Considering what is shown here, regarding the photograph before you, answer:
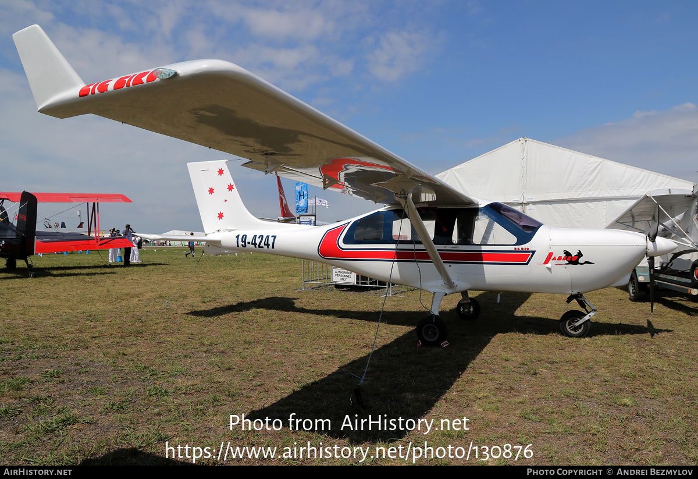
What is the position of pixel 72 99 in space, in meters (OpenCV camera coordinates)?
(-1.50, -0.76, 2.01)

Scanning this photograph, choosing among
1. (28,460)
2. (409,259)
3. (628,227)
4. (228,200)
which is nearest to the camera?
(28,460)

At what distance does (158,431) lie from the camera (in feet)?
9.74

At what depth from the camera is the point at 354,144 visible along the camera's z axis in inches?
119

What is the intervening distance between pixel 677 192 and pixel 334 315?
709cm

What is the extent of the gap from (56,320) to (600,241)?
939 centimetres

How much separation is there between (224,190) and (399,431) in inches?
254

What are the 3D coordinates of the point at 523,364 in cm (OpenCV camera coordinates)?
(217, 156, 464)

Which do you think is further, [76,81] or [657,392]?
[657,392]

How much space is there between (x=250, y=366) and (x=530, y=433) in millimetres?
3111

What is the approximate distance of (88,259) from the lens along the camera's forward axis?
23.1 m

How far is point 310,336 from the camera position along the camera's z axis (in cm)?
602

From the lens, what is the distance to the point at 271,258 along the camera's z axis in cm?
2756

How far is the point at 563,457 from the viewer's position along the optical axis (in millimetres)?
2586

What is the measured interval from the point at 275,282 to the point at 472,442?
34.8 ft

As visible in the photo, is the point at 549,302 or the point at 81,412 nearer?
the point at 81,412

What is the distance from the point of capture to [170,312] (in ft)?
25.6

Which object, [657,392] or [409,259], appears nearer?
[657,392]

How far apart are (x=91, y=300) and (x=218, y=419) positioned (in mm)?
7886

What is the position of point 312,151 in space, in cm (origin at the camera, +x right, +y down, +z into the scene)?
(-32, -76, 319)

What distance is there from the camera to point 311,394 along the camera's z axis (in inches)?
144

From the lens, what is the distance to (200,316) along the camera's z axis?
7.45 meters

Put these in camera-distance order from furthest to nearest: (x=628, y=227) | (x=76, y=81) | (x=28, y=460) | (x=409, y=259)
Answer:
(x=628, y=227) → (x=409, y=259) → (x=28, y=460) → (x=76, y=81)
